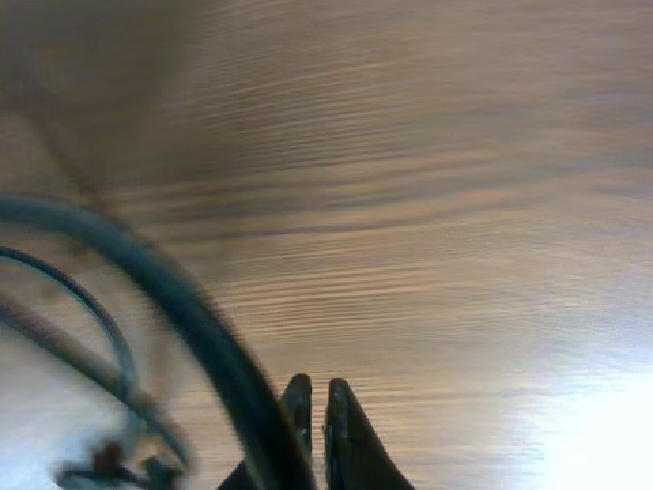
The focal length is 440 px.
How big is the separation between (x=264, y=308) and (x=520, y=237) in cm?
11.1

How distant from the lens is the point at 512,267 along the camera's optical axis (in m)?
0.177

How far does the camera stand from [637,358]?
0.168 metres

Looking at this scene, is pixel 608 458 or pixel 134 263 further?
pixel 134 263

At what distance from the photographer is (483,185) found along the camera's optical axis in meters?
0.179

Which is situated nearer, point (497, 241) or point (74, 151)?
point (497, 241)

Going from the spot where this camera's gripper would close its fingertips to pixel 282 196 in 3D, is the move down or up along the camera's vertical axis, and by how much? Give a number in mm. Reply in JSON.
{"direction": "up", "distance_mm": 56}

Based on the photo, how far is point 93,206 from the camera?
215 mm

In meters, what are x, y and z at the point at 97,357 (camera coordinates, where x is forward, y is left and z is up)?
(0.213, 0.112, -0.055)

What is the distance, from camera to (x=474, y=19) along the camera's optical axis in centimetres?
18.1

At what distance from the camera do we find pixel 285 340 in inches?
7.67

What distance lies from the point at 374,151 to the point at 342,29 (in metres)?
0.056

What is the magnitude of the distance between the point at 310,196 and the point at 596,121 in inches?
4.63

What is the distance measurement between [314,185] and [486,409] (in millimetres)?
116

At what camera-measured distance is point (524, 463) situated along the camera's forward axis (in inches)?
6.89

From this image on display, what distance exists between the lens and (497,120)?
0.587ft

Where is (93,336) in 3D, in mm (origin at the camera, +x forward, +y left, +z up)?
(214, 114, -45)

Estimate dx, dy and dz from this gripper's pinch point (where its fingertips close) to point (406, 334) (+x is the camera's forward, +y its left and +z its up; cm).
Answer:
(9.0, -3.4, -0.3)

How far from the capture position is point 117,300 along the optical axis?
211 mm

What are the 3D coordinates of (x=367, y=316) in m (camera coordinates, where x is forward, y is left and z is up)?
(0.188, -0.018, -0.030)

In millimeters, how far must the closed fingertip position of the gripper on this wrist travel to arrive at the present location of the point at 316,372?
99

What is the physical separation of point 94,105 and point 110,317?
0.105 metres

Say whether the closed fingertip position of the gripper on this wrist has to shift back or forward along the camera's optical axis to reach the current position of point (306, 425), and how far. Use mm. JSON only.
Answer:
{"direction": "back", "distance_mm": 22}

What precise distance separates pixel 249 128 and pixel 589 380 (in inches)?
6.89

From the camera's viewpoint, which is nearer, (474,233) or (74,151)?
(474,233)
